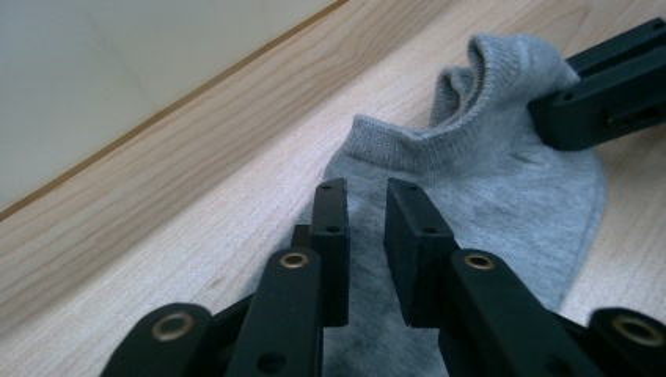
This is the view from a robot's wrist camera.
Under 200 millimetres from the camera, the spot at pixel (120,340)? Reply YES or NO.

YES

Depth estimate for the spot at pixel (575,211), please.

104 millimetres

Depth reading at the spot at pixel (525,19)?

163 millimetres

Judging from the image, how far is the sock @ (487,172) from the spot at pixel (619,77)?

44 millimetres

